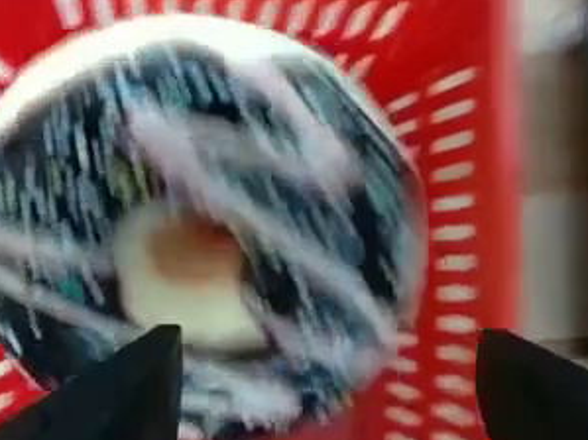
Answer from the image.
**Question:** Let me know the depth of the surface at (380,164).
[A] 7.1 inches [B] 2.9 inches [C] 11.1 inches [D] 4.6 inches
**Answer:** [D]

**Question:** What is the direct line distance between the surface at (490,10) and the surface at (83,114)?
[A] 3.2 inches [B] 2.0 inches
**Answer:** [A]

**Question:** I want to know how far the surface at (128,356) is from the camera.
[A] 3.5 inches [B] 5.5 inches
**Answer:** [A]

